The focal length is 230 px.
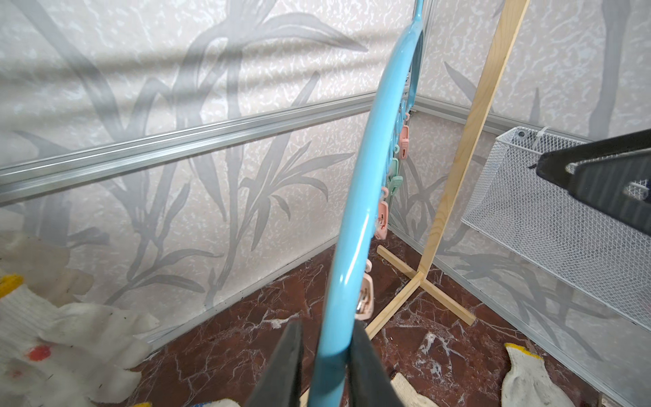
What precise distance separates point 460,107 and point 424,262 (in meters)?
0.35

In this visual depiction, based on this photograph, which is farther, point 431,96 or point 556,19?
point 431,96

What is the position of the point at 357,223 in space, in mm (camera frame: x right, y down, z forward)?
(11, 7, 80)

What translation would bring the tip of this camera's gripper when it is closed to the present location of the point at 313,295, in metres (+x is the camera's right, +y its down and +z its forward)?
(-0.027, 0.169, 0.480)

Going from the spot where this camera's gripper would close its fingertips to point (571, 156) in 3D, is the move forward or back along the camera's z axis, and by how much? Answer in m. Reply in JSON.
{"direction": "forward", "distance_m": 0.056}

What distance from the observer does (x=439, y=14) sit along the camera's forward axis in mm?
505

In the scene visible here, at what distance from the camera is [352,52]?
1.577 feet

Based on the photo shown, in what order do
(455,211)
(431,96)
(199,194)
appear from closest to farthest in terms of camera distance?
(199,194), (431,96), (455,211)

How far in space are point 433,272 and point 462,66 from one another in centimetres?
48.1

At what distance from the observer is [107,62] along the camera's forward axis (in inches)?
11.05

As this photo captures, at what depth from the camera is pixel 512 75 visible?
1.460 ft

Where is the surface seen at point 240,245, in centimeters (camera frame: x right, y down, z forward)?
(-19.8, 9.4, 54.0)

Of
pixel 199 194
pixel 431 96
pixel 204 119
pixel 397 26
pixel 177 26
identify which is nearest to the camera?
pixel 177 26

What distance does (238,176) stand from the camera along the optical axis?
0.46 metres

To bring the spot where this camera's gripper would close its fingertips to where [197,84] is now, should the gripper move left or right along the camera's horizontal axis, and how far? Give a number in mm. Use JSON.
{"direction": "left", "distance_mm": 193}

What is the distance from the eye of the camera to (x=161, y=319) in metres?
0.50

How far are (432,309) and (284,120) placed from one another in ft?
1.73

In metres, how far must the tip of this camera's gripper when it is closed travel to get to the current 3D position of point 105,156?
0.37

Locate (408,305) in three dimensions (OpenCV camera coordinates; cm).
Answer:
(20.5, 23.7, 55.9)

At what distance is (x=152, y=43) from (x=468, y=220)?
0.61 metres

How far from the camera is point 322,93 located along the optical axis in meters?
0.48

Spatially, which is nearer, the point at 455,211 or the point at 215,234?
the point at 215,234

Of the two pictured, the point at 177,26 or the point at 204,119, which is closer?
the point at 177,26

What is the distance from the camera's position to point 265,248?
59.4cm

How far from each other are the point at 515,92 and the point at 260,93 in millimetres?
495

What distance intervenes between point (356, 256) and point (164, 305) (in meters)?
0.57

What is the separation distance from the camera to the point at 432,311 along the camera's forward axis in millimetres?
548
